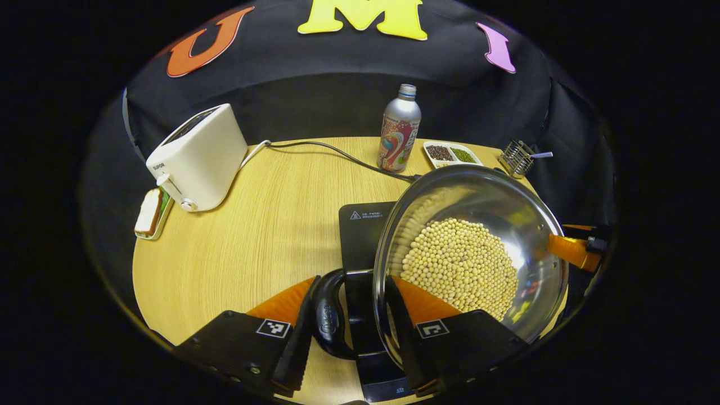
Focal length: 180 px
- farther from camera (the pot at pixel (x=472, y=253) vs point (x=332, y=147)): point (x=332, y=147)
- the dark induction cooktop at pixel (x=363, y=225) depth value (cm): 20.1
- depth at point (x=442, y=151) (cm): 36.4
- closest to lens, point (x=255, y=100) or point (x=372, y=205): point (x=372, y=205)
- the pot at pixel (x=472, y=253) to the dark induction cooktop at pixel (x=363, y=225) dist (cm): 14.6
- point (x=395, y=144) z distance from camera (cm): 28.0
